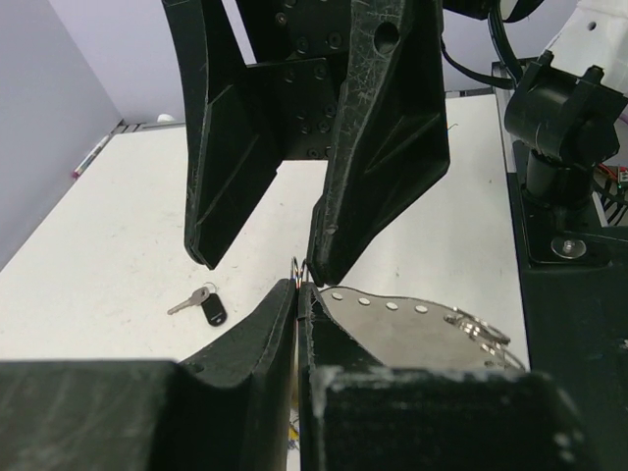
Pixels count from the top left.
distance the surface at 404,163 and the surface at 16,239
[mm]
Answer:
742 millimeters
Could you estimate how far the surface at 341,182 is from the camera (mm)?
Answer:
138 millimeters
Need depth of the surface at 290,282 from the camera. [mm]
Answer:
143 millimeters
Give me the depth of the surface at 597,225. [mm]
Answer:
426 millimeters
